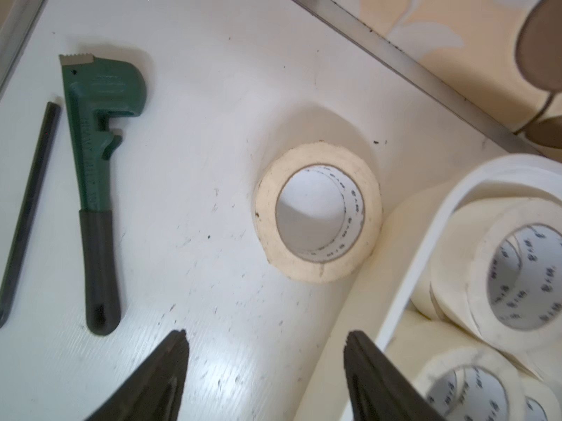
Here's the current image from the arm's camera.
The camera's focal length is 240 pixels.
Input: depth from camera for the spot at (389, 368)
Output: 7 centimetres, roughly.
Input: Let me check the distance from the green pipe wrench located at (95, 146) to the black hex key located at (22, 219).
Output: My estimate is 9 centimetres.
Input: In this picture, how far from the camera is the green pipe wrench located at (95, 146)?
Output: Around 18 centimetres.
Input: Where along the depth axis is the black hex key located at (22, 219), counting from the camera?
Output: Looks like 19 centimetres.
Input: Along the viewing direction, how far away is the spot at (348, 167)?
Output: It's 21 centimetres away.
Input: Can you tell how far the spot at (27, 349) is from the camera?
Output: The spot at (27, 349) sits about 20 centimetres away.
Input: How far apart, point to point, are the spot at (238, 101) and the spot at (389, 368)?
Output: I get 22 centimetres.
